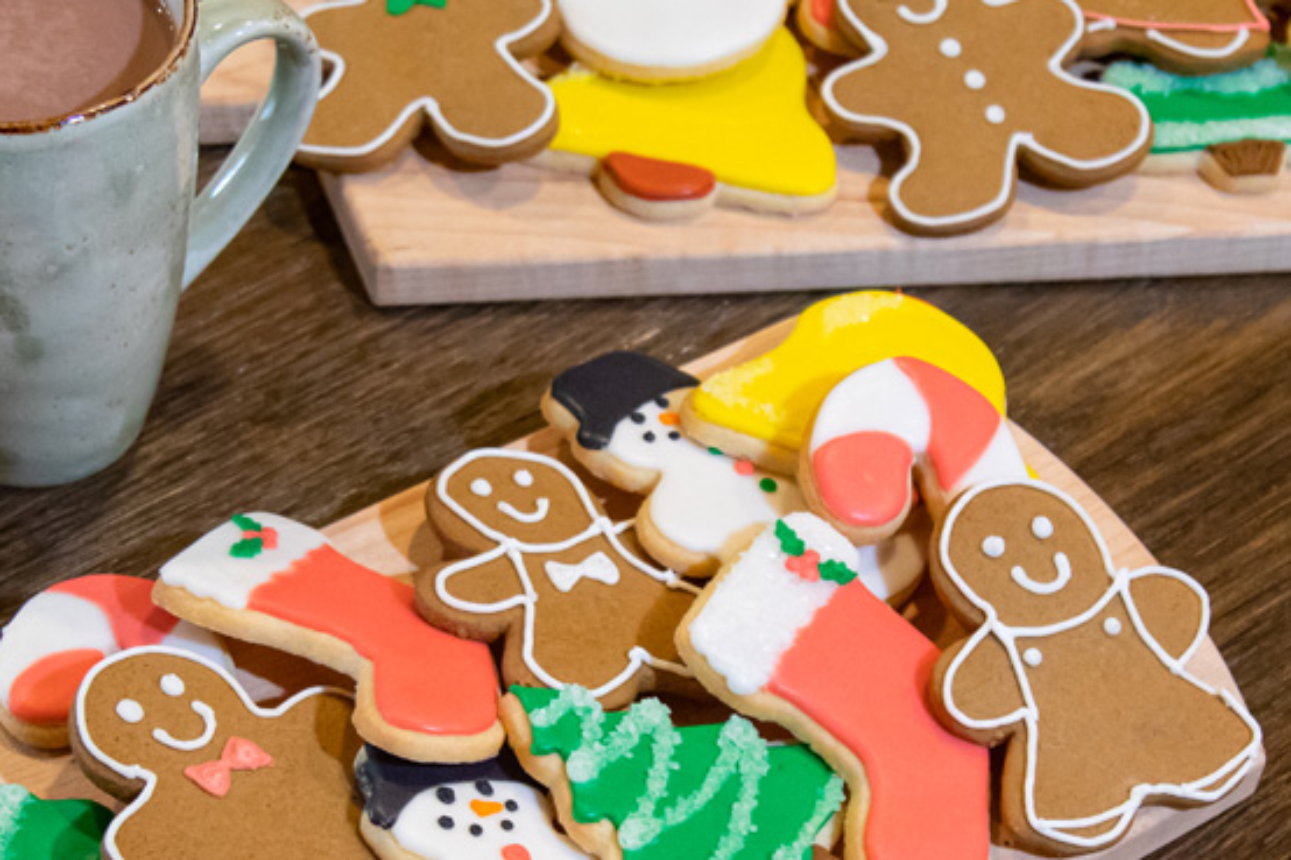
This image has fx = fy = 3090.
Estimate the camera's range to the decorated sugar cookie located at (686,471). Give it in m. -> 0.710 m or so.
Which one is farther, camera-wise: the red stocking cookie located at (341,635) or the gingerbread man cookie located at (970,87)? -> That's the gingerbread man cookie.
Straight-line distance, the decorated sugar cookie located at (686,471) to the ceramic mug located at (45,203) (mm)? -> My estimate is 160 mm.
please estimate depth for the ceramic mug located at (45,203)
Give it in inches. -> Somewhere near 25.6 in.
